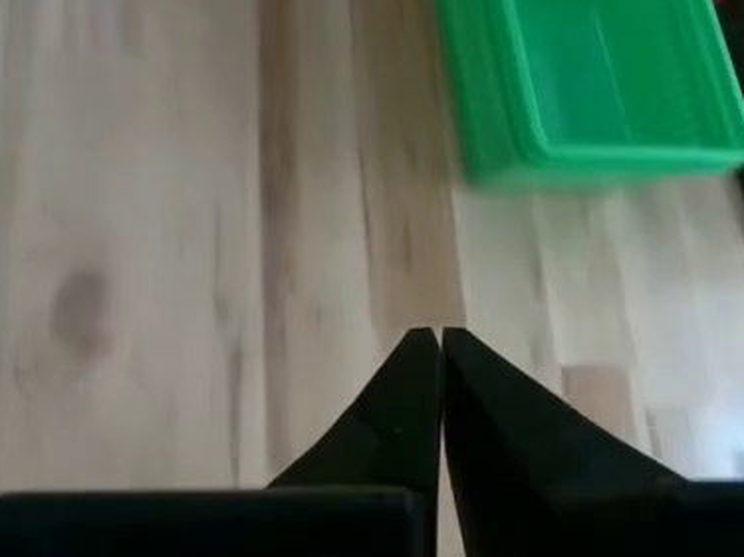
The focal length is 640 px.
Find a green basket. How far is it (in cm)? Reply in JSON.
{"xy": [594, 82], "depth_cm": 33.1}
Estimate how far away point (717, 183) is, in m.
0.358
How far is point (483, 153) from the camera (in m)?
0.279
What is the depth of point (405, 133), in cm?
29.7
